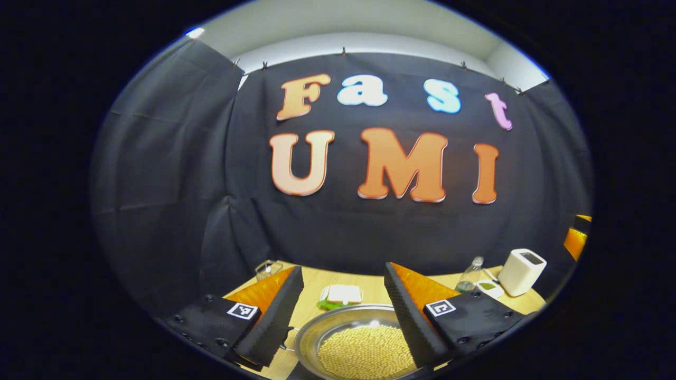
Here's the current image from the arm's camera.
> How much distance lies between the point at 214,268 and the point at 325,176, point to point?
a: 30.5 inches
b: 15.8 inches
a
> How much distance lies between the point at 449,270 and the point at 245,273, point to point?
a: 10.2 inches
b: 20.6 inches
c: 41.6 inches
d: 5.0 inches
c
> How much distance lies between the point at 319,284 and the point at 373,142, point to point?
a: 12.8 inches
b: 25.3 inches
b
